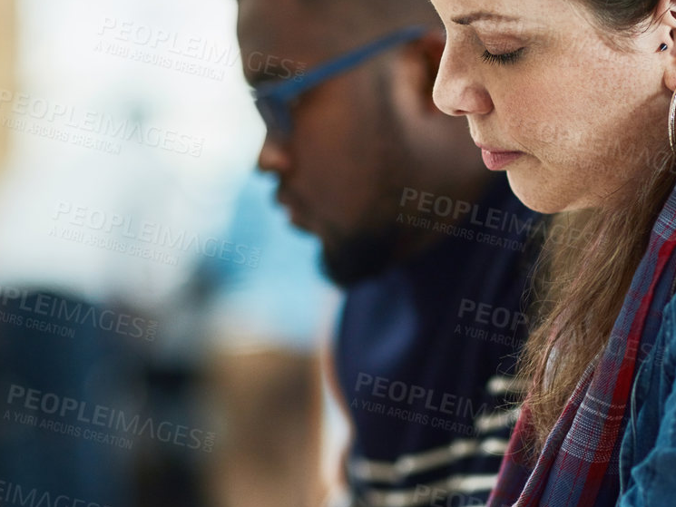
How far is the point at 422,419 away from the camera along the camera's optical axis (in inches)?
60.1

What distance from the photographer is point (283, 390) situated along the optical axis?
14.6 feet

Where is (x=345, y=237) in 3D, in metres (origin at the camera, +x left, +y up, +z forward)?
(-0.01, 0.02, 1.66)

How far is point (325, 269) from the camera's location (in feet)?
5.64

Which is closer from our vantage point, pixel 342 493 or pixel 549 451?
pixel 549 451

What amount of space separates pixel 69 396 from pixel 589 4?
2.89 metres

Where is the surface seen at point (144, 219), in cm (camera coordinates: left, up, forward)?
(56, 10, 413)

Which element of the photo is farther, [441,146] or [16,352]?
[16,352]

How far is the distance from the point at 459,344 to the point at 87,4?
463 cm

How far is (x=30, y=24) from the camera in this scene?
19.2ft

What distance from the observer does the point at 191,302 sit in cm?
406

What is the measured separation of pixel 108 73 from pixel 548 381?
197 inches

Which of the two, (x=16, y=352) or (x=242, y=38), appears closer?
(x=242, y=38)

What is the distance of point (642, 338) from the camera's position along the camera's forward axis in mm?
909

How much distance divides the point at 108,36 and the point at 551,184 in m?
5.02

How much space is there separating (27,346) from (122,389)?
446 millimetres

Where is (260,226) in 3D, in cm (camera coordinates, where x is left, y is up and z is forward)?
(18, 6, 324)

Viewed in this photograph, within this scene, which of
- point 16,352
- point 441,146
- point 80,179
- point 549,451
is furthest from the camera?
point 80,179

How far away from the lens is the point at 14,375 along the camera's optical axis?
11.9 ft

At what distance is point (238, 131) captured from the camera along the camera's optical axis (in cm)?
565

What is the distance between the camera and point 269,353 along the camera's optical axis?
4.31 meters

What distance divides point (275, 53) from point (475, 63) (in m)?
0.61

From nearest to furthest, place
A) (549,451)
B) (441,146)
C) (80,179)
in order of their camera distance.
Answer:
(549,451), (441,146), (80,179)
